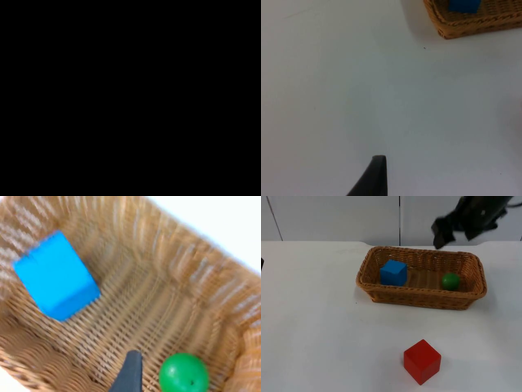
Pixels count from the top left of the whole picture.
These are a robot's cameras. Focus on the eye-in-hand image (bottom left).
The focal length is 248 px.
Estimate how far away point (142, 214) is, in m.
0.229
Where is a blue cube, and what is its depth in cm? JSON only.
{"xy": [56, 276], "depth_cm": 21.3}
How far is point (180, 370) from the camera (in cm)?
22.0
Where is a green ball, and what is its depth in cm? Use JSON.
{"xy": [183, 373], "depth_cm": 21.9}
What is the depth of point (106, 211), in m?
0.253
